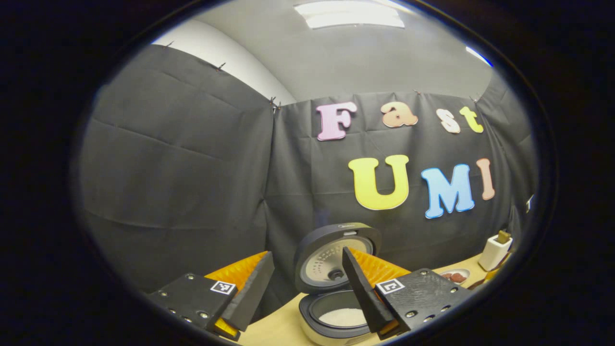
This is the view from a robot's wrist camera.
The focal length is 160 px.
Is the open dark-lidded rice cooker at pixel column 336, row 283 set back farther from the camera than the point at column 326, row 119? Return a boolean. False
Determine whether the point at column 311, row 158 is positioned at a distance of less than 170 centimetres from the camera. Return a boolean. True
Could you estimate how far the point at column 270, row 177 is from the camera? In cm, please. 108.6 centimetres
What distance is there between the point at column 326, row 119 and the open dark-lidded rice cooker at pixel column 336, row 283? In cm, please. 113.2 centimetres
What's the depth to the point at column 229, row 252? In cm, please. 65.1 centimetres
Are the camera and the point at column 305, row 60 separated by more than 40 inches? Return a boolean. True
